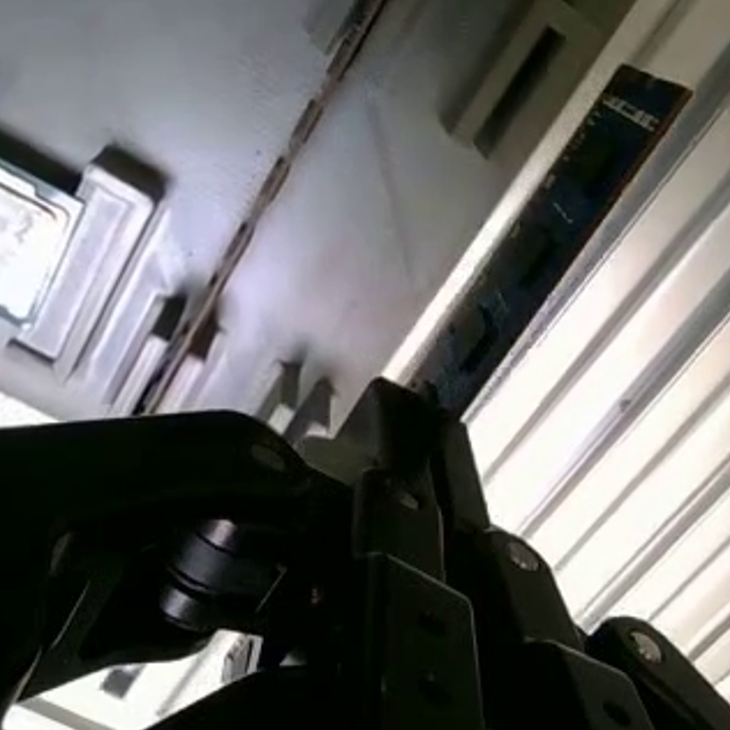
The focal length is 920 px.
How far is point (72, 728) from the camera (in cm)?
32.7
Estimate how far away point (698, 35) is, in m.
0.214
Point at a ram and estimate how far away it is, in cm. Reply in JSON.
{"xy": [571, 199], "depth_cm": 14.1}
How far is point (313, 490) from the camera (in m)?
0.113
